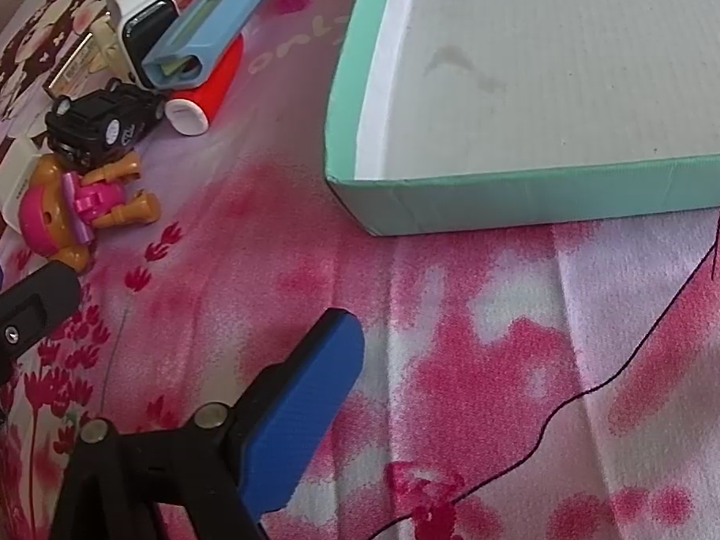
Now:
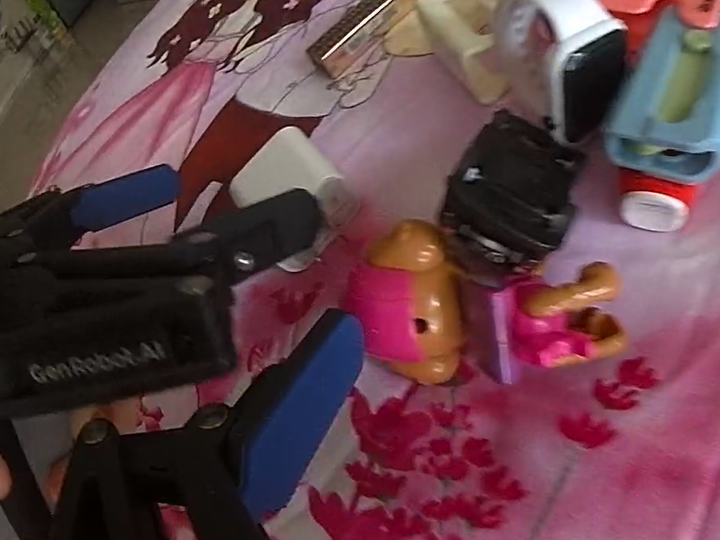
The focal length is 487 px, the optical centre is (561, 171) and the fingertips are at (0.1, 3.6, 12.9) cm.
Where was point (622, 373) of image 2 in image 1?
[163, 236]
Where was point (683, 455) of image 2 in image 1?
[182, 284]
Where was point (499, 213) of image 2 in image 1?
[69, 127]
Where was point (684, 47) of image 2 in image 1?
out of view
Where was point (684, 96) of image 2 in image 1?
[194, 27]
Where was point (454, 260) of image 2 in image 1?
[60, 166]
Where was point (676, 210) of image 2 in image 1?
[195, 110]
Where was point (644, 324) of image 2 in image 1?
[181, 199]
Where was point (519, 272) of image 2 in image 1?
[83, 165]
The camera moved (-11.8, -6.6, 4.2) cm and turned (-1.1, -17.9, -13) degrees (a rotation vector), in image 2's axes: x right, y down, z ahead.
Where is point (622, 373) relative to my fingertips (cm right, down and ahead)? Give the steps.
Same point in image 1: (163, 236)
Lens distortion: too large to triangulate
Depth by eye ≈ 13.2 cm
Right of the camera ≈ 1.8 cm
Down from the camera ≈ 5.8 cm
From the fingertips = (right, down, depth) − fingertips = (1.8, 5.8, 13.2) − (0.1, 3.6, 12.9) = (1.7, 2.2, 0.3) cm
Between the fingers? no
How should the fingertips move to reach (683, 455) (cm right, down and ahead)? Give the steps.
Same point in image 1: (182, 284)
Lens distortion: too large to triangulate
Depth by eye ≈ 11.2 cm
Right of the camera ≈ 3.3 cm
Down from the camera ≈ 7.6 cm
From the fingertips = (right, down, depth) − fingertips = (3.3, 7.6, 11.2) − (0.1, 3.6, 12.9) = (3.2, 4.0, -1.7) cm
Between the fingers? no
